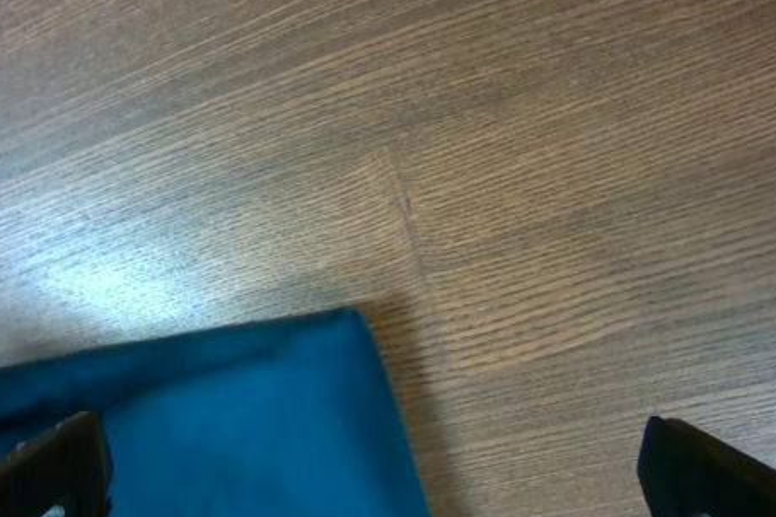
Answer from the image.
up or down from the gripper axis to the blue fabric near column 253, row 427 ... Down
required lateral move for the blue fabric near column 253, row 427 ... Left
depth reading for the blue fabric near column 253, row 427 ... 22.9 cm
